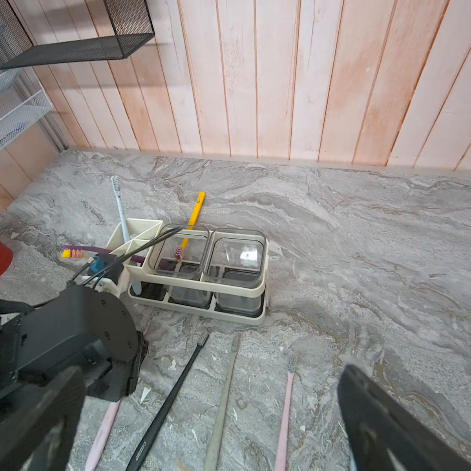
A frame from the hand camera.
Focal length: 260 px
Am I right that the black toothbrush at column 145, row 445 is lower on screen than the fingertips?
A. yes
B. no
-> A
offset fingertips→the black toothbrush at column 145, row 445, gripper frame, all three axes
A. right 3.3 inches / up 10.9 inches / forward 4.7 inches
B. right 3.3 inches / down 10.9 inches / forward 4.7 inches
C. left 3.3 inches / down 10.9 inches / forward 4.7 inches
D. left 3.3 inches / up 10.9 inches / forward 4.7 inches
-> C
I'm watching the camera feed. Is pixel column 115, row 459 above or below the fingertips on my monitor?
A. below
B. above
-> A
